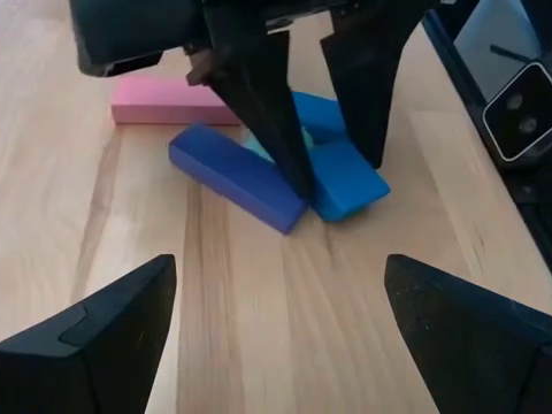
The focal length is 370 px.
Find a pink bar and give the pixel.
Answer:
(173, 101)

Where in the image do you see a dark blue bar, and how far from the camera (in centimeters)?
(234, 178), 18.8 centimeters

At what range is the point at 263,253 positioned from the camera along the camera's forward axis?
184mm

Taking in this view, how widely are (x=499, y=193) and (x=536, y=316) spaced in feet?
0.615

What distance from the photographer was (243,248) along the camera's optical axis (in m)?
0.184

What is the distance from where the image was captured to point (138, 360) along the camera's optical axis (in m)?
0.079

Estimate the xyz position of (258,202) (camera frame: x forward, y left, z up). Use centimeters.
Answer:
(18.6, 0.9, 0.2)

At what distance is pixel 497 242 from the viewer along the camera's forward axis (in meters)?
0.214

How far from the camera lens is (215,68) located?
0.484 ft

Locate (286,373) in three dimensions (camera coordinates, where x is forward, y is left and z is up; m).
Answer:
(0.155, -0.004, -0.069)

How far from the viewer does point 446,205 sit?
0.733 ft

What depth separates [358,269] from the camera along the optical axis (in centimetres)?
18.9

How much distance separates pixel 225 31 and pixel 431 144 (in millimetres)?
164

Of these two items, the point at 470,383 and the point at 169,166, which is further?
the point at 169,166

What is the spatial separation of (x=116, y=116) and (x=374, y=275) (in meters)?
0.168

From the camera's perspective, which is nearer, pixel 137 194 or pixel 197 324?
pixel 197 324

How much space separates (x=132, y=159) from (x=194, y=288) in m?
0.084

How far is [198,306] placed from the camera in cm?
16.4
